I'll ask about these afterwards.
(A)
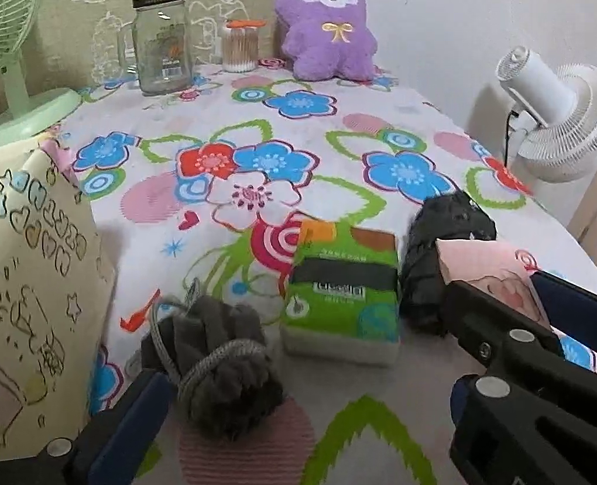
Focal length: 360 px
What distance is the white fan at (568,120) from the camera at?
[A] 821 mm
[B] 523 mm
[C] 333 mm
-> B
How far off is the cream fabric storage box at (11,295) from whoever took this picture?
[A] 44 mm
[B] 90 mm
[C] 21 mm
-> B
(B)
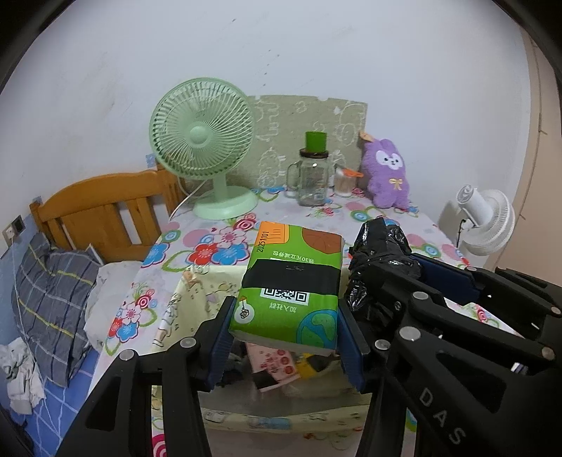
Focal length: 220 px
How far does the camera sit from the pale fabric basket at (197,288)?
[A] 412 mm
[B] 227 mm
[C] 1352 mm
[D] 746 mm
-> B
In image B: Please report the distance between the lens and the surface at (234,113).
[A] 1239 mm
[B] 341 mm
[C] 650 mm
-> B
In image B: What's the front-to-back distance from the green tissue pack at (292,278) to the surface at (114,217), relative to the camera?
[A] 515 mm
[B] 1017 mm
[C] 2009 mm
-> A
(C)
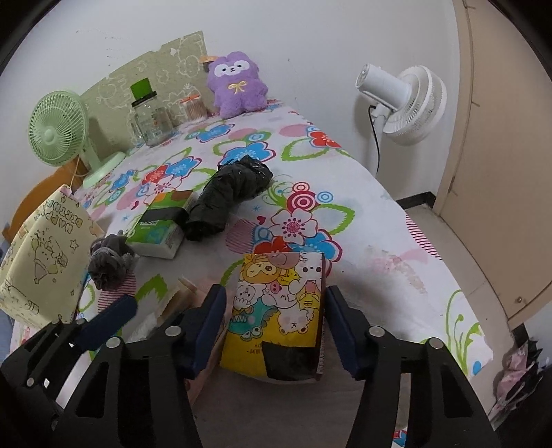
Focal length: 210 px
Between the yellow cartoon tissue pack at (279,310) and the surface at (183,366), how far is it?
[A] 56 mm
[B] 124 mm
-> A
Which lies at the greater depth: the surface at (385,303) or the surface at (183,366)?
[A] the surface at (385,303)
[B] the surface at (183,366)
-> A
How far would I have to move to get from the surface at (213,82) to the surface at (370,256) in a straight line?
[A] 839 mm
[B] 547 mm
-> B
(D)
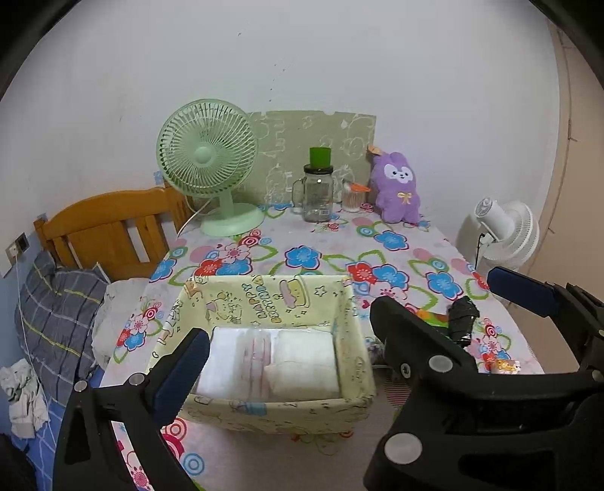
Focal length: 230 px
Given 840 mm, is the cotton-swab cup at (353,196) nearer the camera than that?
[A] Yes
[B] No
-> A
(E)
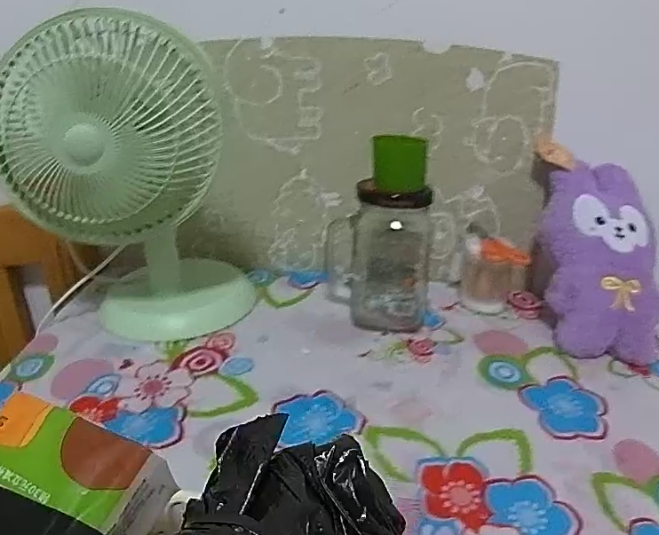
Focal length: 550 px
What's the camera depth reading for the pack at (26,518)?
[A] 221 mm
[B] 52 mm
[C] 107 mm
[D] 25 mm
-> C
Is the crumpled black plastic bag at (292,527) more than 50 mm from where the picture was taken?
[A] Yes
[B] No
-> A
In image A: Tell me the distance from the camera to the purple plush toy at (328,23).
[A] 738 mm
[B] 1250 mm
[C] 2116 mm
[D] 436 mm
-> D
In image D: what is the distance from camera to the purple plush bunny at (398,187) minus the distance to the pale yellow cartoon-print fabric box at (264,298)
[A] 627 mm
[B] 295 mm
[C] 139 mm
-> B
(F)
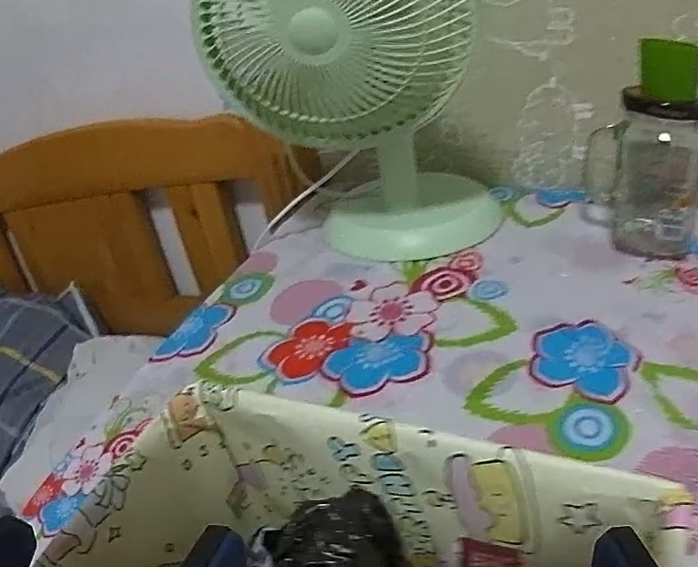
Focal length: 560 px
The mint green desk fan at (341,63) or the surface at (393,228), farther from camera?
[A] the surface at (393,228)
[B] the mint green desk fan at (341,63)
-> A
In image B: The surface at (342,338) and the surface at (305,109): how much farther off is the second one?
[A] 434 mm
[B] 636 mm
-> A
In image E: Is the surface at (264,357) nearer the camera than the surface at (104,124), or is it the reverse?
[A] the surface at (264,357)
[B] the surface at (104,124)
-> B
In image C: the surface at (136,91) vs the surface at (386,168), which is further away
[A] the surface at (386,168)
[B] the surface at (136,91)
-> A
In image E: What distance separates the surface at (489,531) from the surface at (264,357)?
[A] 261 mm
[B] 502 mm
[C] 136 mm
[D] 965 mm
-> A
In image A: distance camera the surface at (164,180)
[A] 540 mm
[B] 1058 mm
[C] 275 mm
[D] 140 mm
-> C
